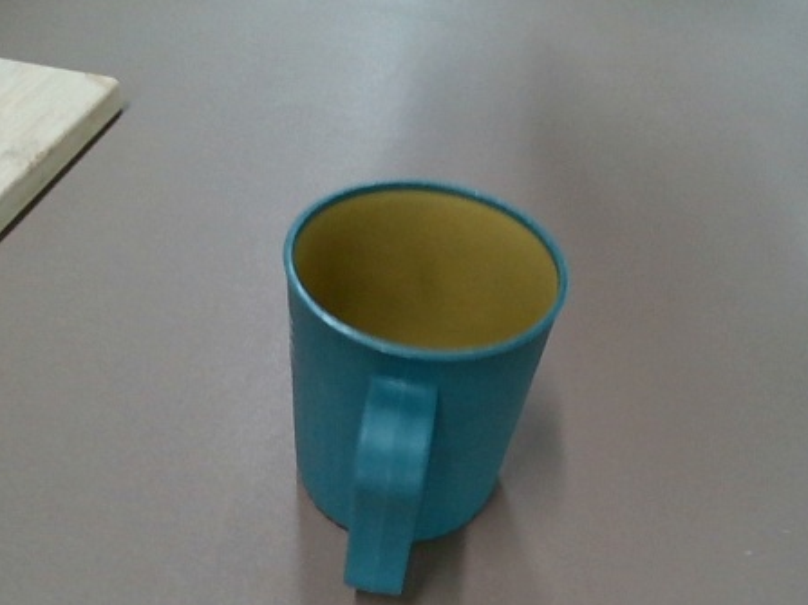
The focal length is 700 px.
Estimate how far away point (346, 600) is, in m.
0.22
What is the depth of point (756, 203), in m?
0.43
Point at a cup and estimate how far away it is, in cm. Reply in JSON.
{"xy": [427, 289], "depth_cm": 24.3}
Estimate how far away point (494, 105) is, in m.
0.48
